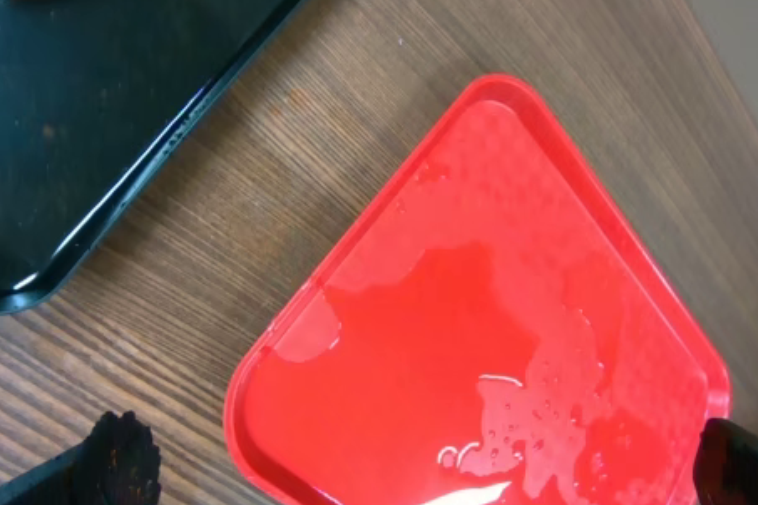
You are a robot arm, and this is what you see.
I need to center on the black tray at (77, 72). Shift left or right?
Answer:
left
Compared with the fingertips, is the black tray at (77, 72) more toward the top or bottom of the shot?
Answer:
top
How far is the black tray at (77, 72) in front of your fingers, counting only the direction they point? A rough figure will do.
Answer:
18 centimetres
